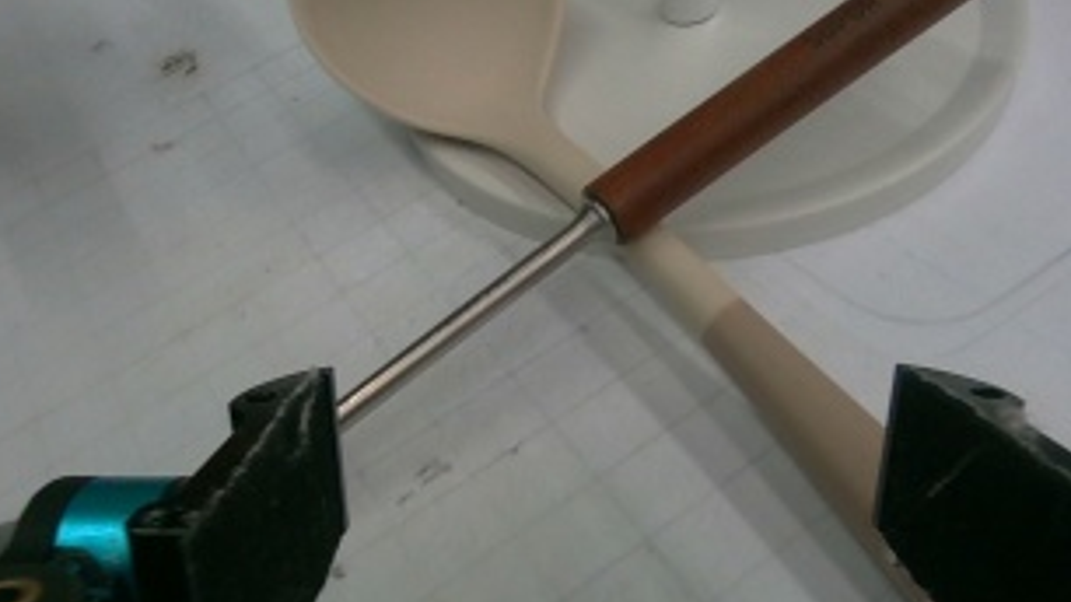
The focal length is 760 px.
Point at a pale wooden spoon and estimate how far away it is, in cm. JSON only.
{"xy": [432, 36], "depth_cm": 24.2}
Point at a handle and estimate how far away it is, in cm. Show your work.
Pixel: (771, 92)
Edges: (771, 53), (812, 110)
Apparent size = sqrt((812 - 771)^2 + (110 - 53)^2) = 70 px
True size: about 1.7 cm
Depth = focal length * true size / apparent size = 760 * 1.7 / 70 = 18.5 cm
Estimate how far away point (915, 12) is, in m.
0.184
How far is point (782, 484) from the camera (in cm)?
17.3
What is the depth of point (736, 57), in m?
0.244
